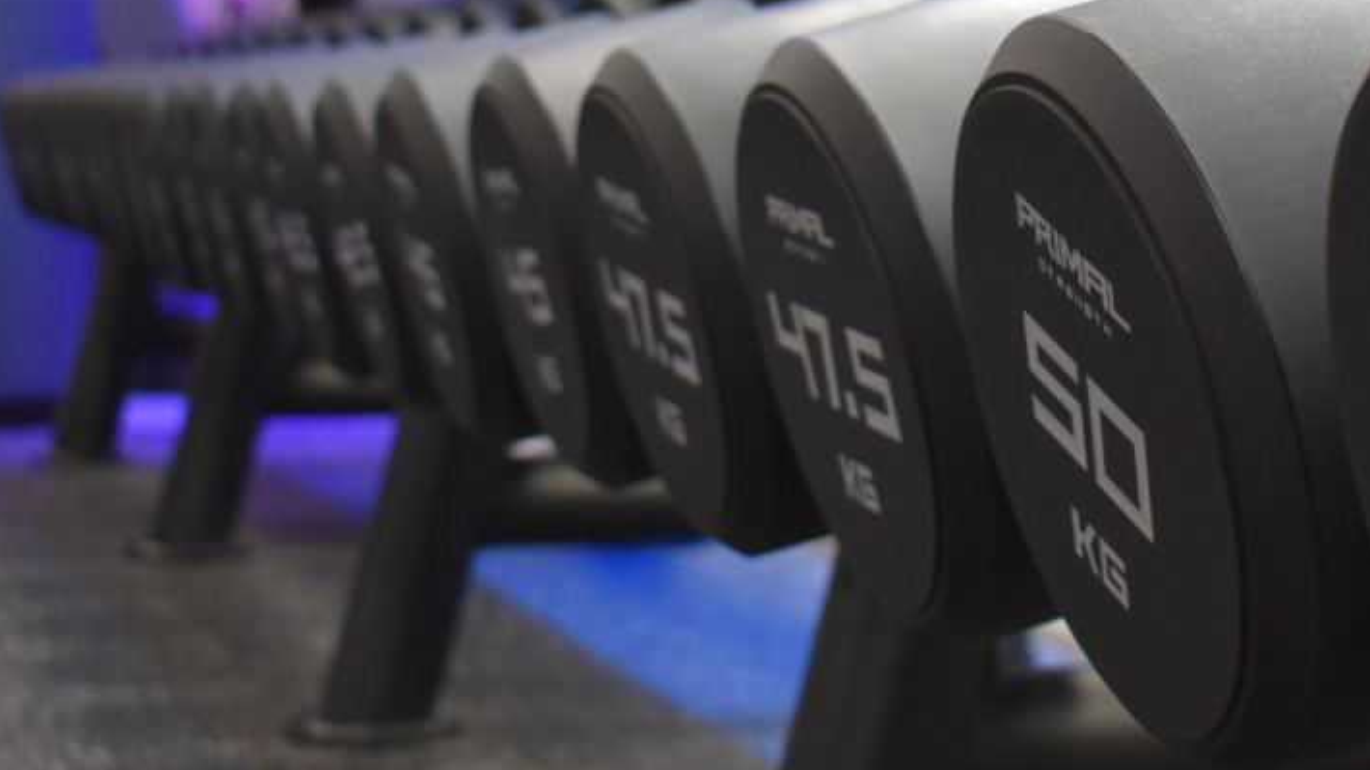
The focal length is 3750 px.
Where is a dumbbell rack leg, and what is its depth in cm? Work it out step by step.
Position in the image: (435, 566)
Edges: (294, 738), (547, 462)
Span in pixels = sqrt((547 - 294)**2 + (738 - 462)**2) = 374 px
Real span ~ 21.1 cm
Depth = focal length * real span / span in pixels = 3750 * 21.1 / 374 = 211.6 cm
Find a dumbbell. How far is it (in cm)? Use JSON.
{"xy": [1195, 338], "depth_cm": 87.6}
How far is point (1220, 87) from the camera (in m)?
0.893
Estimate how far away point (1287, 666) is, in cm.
89.1
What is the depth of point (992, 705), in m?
1.284
